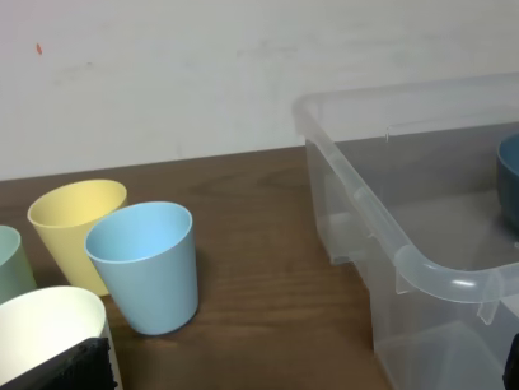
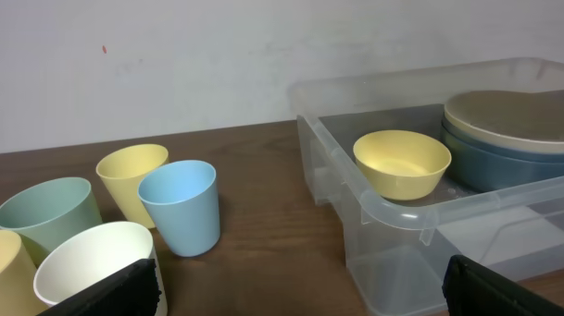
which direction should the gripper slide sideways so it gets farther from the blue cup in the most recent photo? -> Right
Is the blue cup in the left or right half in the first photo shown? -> Left
